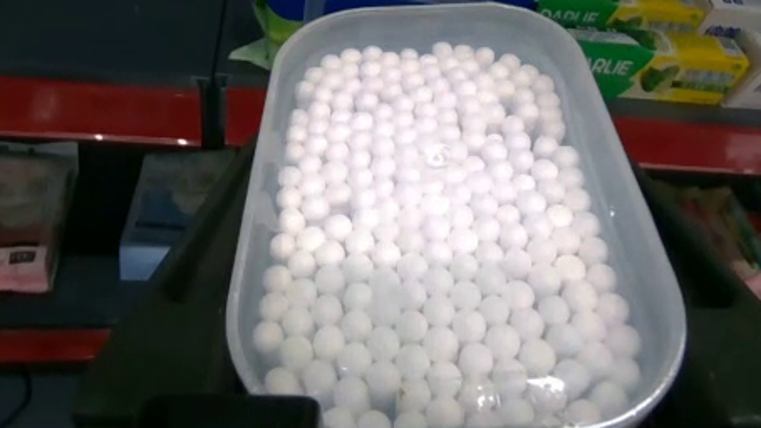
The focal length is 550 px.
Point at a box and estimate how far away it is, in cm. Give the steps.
Position in the image: (683, 67)
Opposite edges: (656, 97), (659, 32)
Apparent size = √((659 − 656)² + (97 − 32)²) = 65 px
Real size ≈ 4.9 cm
Depth = focal length × real size / apparent size = 550 × 4.9 / 65 = 41.5 cm
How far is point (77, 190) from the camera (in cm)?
75.3
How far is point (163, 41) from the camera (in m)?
0.377
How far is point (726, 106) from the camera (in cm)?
44.1
